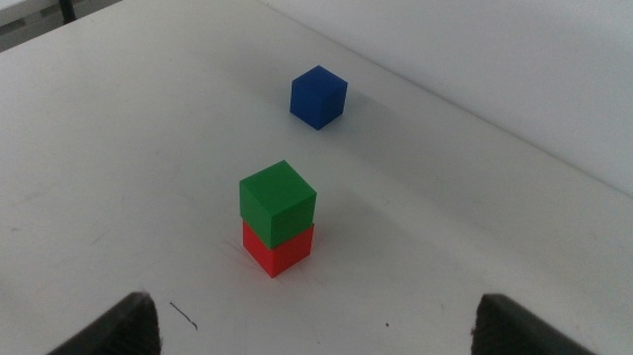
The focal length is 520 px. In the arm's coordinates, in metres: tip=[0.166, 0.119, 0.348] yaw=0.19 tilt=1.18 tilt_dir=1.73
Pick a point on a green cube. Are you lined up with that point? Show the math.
Green cube: pixel (278, 198)
Where the gripper would land, going straight down: below the image
Offset right in the image ~ -0.002 m
Offset up in the image ~ 0.264 m
Image right, in the arm's axes = (cos(yaw), sin(yaw)) = (cos(0.19), sin(0.19)) = (0.982, 0.189)
Image up, in the arm's axes = (-sin(yaw), cos(yaw)) = (-0.189, 0.982)
Move = offset right * image right + offset up * image up = -0.002 * (0.982, 0.189) + 0.264 * (-0.189, 0.982) = (-0.052, 0.259) m
Goal = tip + move = (0.166, 0.119) + (-0.052, 0.259) = (0.114, 0.378) m
Distance to move = sqrt((-0.052)**2 + 0.259**2) = 0.264 m
Lined up (within 0.02 m)? 0.264 >= 0.02, so no
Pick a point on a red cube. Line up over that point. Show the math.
Red cube: pixel (278, 251)
Where the gripper would land, going straight down: below the image
Offset right in the image ~ 0.001 m
Offset up in the image ~ 0.255 m
Image right, in the arm's axes = (cos(yaw), sin(yaw)) = (cos(0.19), sin(0.19)) = (0.982, 0.189)
Image up, in the arm's axes = (-sin(yaw), cos(yaw)) = (-0.189, 0.982)
Move = offset right * image right + offset up * image up = 0.001 * (0.982, 0.189) + 0.255 * (-0.189, 0.982) = (-0.047, 0.251) m
Goal = tip + move = (0.166, 0.119) + (-0.047, 0.251) = (0.119, 0.370) m
Distance to move = sqrt((-0.047)**2 + 0.251**2) = 0.255 m
Lined up already (within 0.02 m)? 0.255 >= 0.02, so no
